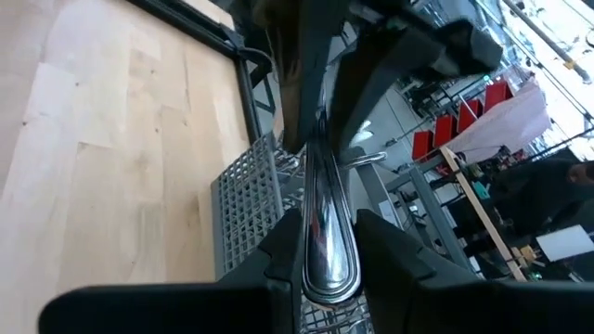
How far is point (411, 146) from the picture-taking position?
14.937 feet

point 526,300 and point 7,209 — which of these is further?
point 7,209

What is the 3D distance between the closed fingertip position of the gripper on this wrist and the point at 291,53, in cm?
7.8

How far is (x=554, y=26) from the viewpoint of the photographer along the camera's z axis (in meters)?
4.140

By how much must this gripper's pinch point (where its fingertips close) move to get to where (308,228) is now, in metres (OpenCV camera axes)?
(-0.007, 0.001, -0.010)

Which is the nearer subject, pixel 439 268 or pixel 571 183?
pixel 439 268

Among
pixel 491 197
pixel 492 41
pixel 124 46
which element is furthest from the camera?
pixel 491 197

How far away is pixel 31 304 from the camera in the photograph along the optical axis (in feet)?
0.763

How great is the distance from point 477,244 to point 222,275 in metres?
2.877

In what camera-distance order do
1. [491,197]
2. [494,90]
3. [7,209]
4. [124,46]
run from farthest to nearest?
[494,90], [491,197], [124,46], [7,209]

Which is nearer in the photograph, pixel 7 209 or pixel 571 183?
pixel 7 209

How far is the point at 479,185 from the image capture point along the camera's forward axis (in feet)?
7.895

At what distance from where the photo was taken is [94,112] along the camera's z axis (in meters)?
0.353

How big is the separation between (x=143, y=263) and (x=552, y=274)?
2.755 m

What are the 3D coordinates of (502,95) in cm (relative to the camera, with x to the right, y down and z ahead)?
(235.3, -84.4, 341.9)

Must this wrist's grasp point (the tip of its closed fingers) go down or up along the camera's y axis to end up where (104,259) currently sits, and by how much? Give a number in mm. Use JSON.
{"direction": "down", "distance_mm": 69}

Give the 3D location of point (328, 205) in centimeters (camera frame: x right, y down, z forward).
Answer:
(1.0, 1.3, 10.6)

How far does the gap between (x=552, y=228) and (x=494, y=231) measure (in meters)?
0.488

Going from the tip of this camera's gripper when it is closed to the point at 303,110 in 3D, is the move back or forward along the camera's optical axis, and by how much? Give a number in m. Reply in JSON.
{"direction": "forward", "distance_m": 0.031}

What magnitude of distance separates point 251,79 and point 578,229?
2333mm

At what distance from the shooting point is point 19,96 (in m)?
0.304

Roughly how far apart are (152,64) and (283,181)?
29.7 cm

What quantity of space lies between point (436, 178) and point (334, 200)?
3173 millimetres

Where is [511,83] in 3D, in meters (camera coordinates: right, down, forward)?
(2.485, -0.983, 3.452)

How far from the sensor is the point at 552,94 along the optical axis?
379.7 centimetres

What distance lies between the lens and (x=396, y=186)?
280.1 centimetres

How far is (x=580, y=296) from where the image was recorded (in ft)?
0.113
